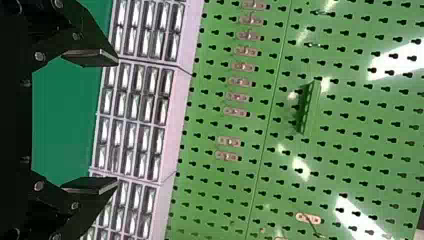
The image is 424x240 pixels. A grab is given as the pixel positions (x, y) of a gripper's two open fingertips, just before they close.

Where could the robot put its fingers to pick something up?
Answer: [[298, 105], [320, 112]]

